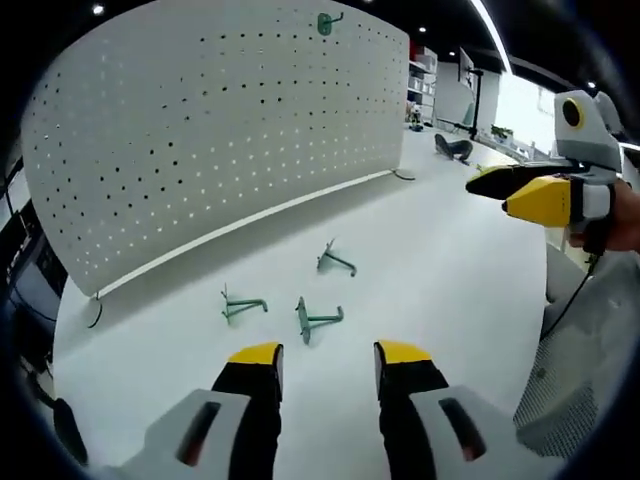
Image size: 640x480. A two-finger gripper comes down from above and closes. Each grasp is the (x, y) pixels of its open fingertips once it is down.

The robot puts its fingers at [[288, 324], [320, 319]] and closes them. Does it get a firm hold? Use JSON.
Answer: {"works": true}

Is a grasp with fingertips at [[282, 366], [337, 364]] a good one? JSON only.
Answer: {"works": false, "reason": "misses"}

